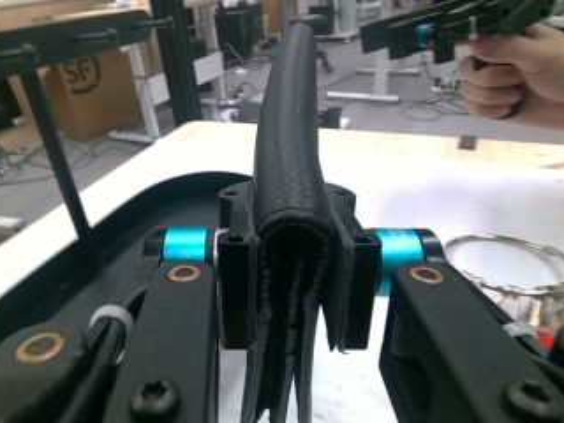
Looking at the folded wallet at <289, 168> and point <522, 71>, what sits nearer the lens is the folded wallet at <289, 168>.
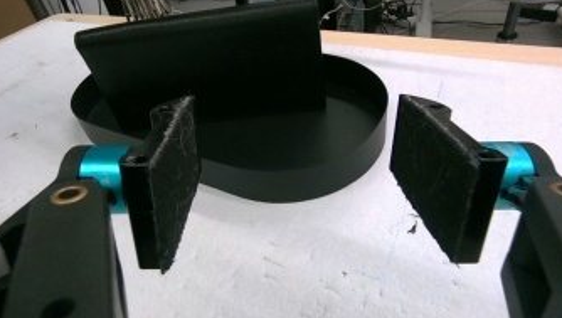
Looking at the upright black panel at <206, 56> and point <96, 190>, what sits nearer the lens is point <96, 190>.
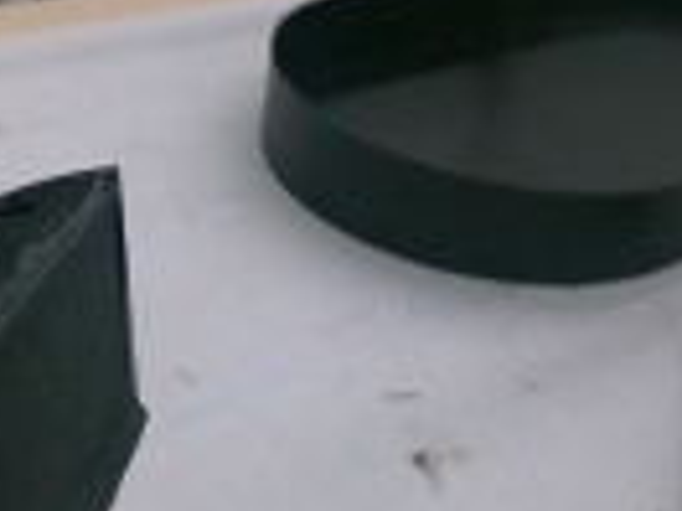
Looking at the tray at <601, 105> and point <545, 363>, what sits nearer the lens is point <545, 363>.
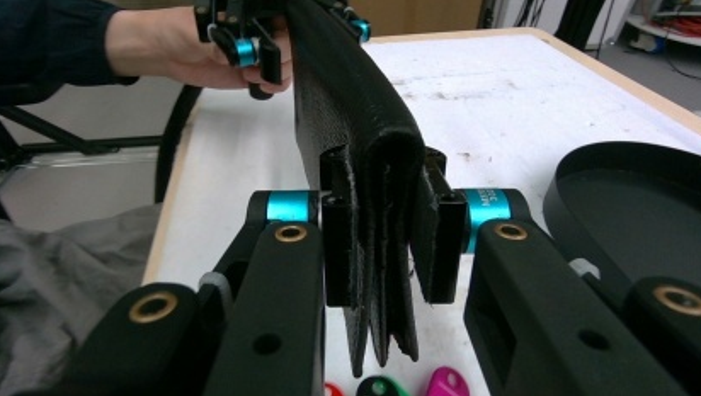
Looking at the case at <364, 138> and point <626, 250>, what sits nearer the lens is the case at <364, 138>.
